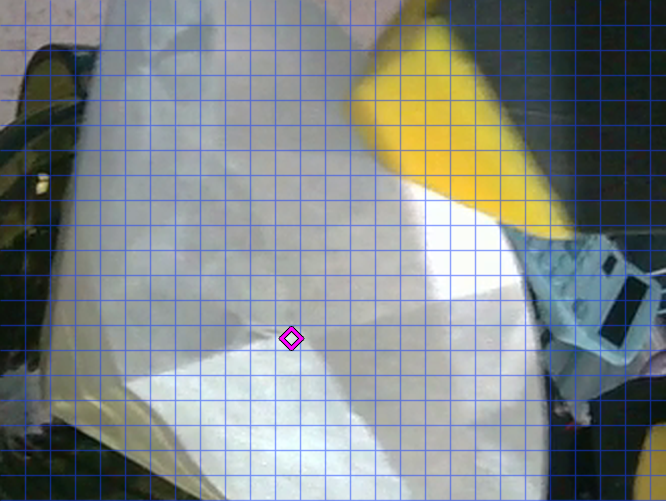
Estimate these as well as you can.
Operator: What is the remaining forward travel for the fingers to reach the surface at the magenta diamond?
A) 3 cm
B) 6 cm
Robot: A) 3 cm
